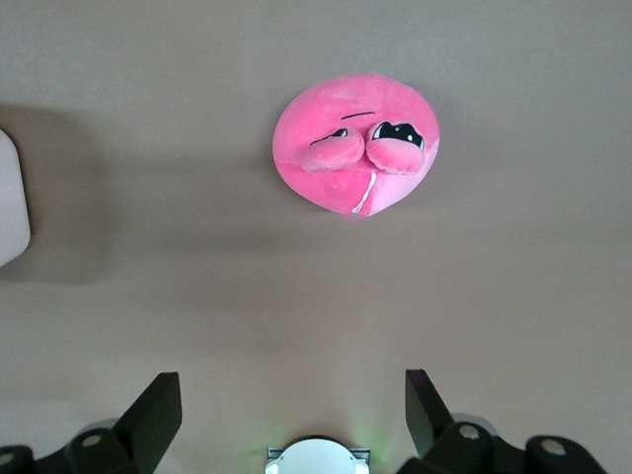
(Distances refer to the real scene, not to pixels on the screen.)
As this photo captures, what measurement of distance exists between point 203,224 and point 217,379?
275 mm

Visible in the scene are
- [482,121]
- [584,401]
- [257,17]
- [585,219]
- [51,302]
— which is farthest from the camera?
[584,401]

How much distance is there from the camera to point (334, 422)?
67.2cm

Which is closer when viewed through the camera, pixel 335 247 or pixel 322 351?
pixel 335 247

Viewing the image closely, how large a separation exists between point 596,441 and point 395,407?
0.373 meters

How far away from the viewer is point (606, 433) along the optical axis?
67.1 cm

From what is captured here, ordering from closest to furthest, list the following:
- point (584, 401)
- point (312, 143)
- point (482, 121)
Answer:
point (312, 143), point (482, 121), point (584, 401)

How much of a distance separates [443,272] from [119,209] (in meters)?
0.482

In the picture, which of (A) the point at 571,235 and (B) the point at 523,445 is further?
(B) the point at 523,445

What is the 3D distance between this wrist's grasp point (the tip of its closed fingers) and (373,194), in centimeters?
26.9

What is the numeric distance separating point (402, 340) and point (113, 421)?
1.743ft

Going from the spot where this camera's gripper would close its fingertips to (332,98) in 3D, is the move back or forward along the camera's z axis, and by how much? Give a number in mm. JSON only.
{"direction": "forward", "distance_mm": 232}

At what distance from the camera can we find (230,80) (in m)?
0.485

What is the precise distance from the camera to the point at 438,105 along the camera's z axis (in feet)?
1.615

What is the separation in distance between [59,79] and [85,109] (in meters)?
0.044

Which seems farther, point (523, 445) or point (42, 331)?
point (523, 445)

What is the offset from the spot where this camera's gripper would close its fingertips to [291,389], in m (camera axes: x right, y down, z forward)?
(-0.034, 0.198, 0.486)

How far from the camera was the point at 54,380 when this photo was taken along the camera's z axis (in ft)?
2.132

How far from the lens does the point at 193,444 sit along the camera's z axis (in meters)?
0.695

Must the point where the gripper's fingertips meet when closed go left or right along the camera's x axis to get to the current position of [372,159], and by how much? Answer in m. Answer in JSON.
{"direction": "right", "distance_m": 0.061}

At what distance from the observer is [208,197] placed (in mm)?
537

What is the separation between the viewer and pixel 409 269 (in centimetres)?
57.0

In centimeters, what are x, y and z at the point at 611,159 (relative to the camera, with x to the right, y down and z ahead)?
(39.7, -10.7, 51.2)

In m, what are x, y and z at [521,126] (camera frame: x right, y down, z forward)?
(0.268, -0.147, 0.499)

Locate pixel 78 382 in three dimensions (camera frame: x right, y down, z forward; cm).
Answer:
(-41.2, 24.8, 65.0)

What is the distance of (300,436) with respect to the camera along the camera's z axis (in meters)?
0.686

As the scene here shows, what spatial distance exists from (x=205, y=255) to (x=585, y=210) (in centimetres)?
54.9
